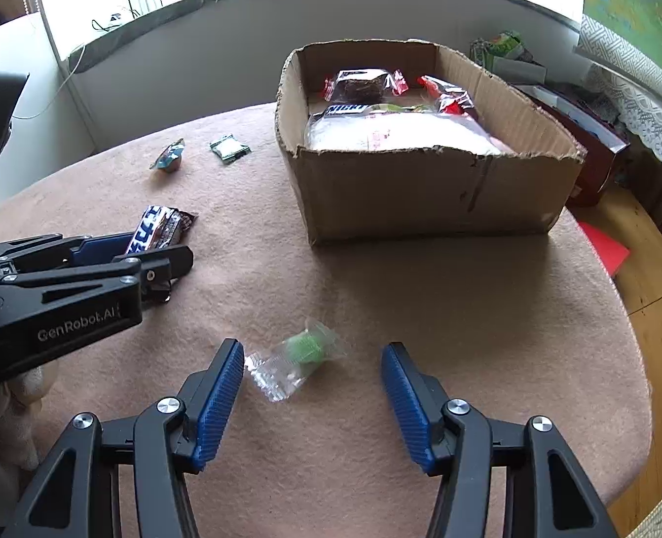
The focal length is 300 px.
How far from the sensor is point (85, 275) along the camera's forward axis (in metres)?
0.095

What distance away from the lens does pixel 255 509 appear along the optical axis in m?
0.088

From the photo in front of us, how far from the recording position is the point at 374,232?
158 mm

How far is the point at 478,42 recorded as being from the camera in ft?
1.795

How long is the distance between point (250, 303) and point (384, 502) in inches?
4.35

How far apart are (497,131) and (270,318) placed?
224mm

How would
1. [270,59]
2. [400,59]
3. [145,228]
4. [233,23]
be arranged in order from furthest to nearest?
1. [270,59]
2. [233,23]
3. [400,59]
4. [145,228]

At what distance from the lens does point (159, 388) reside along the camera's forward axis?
0.120m

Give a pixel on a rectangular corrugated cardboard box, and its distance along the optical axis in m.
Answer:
(422, 195), 0.133 m

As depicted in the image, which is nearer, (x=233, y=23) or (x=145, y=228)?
(x=145, y=228)

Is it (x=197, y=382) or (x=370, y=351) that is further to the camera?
(x=370, y=351)

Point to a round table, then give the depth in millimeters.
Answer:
[457,353], 124 millimeters

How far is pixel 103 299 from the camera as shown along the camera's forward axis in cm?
8.4

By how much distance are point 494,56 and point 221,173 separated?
2.385ft

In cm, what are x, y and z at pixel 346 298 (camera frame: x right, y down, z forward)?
(0.7, 1.4, 14.6)

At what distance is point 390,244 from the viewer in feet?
0.543

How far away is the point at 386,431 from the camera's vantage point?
0.107 meters

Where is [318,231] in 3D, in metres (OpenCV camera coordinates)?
(-0.006, -0.019, 0.153)

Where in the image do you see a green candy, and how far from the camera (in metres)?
(299,358), 0.128 metres

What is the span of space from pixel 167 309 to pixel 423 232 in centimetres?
14.6
